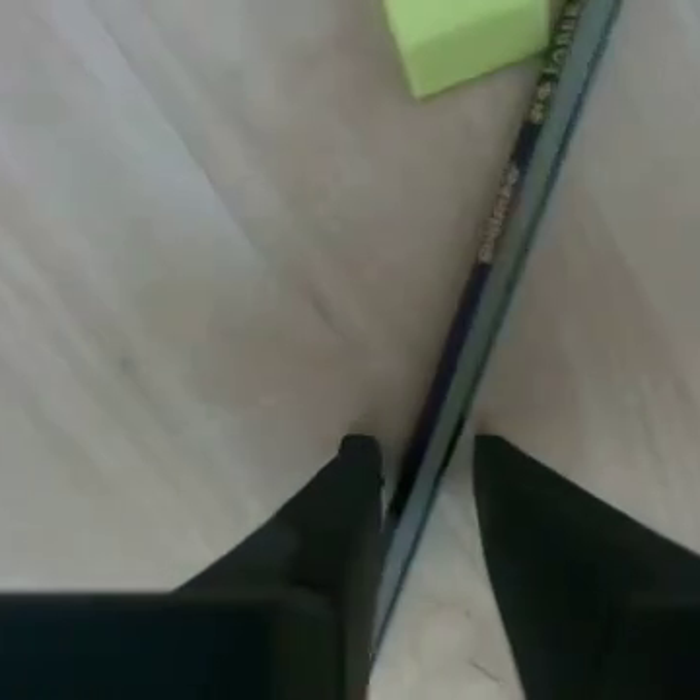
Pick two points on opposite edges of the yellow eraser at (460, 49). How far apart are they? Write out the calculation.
Real size ≈ 1.9 cm
Endpoints: (397, 49), (545, 49)
Apparent size = 545 − 397 = 148 px
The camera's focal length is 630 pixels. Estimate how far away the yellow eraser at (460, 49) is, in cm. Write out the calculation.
Distance from the camera = focal length × real size ÷ apparent size = 630 × 1.9 ÷ 148 = 8.1 cm
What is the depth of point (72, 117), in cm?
8.1
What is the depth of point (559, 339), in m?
0.090
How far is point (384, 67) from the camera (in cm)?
7.9
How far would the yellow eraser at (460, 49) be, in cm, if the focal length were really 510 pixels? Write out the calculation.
Distance from the camera = focal length × real size ÷ apparent size = 510 × 1.9 ÷ 148 = 6.5 cm
